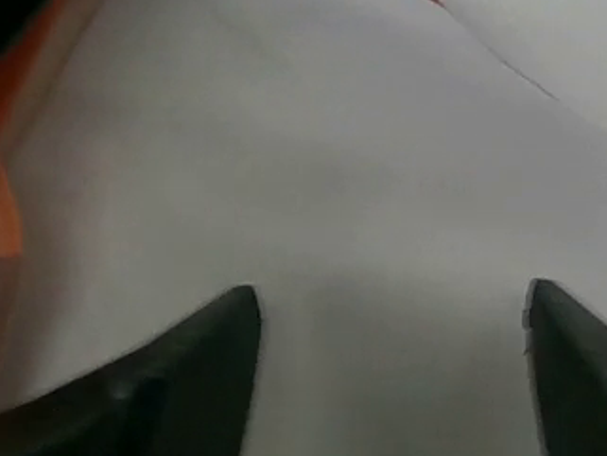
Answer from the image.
Question: How do the point at (76, 392) and the point at (224, 443) compare, which is closer to the camera?
Answer: The point at (76, 392).

Question: What's the as-the-crow-flies distance from the point at (76, 392) to the point at (224, 443)?
Answer: 1.5 inches.

Question: i need the depth for the point at (70, 402)
Answer: 3.7 inches.

Question: what depth is the point at (159, 420) at
Answer: 3.7 inches.

Question: So how far away from us is the point at (53, 424) in this picture?
Answer: 3.4 inches.

